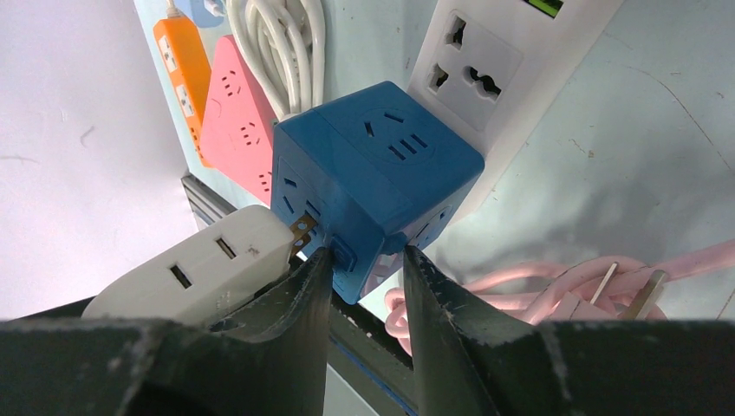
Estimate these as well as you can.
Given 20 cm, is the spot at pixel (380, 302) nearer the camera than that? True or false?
false

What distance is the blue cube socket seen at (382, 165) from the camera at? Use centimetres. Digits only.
13.1

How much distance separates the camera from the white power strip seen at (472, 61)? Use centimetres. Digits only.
13.6

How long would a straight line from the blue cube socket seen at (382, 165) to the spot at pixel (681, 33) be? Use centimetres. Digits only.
10.0

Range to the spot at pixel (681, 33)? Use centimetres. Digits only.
11.3

